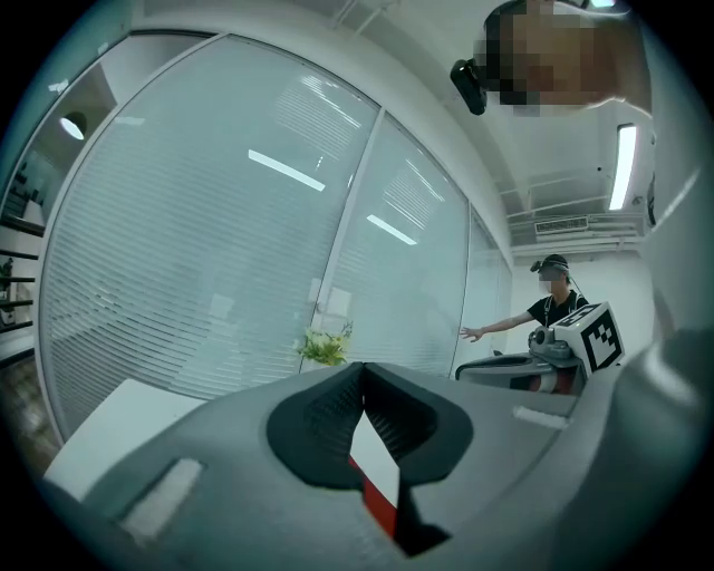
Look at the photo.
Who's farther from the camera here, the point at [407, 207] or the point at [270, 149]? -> The point at [407, 207].
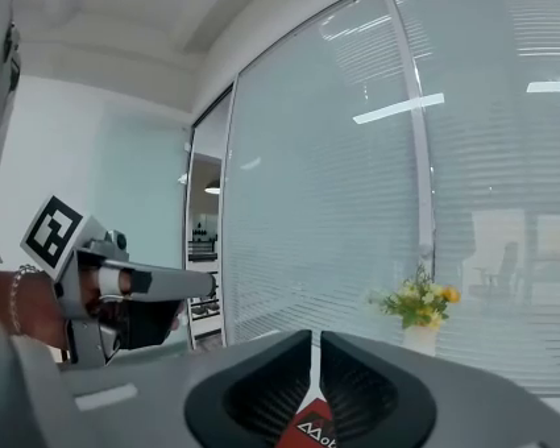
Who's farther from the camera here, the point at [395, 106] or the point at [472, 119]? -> The point at [395, 106].
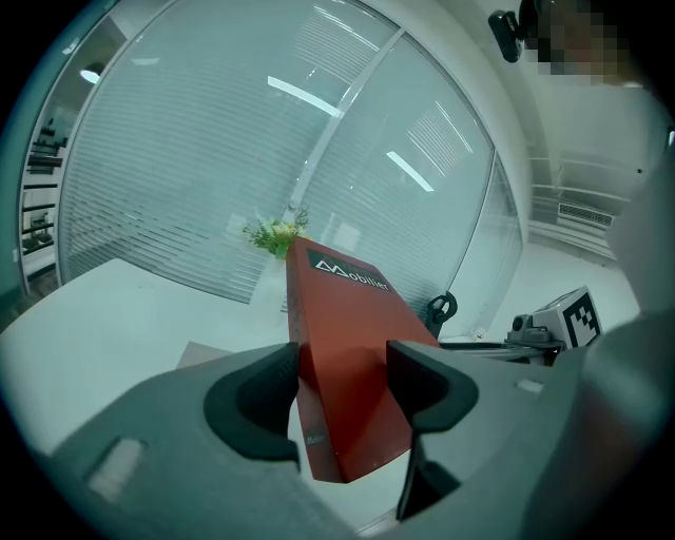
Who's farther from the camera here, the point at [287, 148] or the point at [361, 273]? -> The point at [287, 148].
